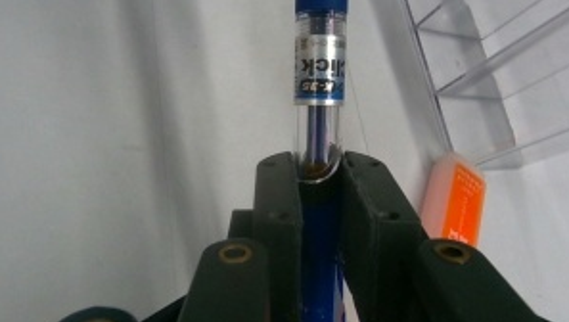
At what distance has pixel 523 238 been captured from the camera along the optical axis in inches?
8.59

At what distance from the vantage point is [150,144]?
14.9 cm

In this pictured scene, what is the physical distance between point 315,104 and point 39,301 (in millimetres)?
98

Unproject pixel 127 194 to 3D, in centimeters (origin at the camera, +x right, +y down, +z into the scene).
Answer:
(-5.3, 1.1, 13.9)

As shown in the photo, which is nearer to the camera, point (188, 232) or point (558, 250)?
point (188, 232)

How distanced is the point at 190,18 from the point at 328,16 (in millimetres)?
108

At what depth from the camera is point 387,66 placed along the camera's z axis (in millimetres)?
218

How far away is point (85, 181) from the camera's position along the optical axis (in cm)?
13.5

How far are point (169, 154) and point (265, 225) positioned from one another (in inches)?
3.48

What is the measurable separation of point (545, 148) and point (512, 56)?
5.1 cm

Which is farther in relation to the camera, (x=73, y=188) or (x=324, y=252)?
(x=73, y=188)

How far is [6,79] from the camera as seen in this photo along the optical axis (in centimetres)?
13.5

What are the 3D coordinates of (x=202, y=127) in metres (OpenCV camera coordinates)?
(-0.032, -0.013, 0.160)

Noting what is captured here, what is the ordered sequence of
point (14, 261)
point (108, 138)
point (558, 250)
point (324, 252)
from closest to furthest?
point (324, 252) → point (14, 261) → point (108, 138) → point (558, 250)

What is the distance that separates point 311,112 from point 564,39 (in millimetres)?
133

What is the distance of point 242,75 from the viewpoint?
0.176m

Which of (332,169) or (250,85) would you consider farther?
(250,85)

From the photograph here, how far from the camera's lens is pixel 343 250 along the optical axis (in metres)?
0.089

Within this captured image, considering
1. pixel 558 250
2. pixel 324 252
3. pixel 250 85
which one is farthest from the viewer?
pixel 558 250

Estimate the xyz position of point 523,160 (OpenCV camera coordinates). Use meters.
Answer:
(0.128, 0.000, 0.223)

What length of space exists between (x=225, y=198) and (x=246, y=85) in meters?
0.051

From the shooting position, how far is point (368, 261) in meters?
0.073

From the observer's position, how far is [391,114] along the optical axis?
20.8 centimetres
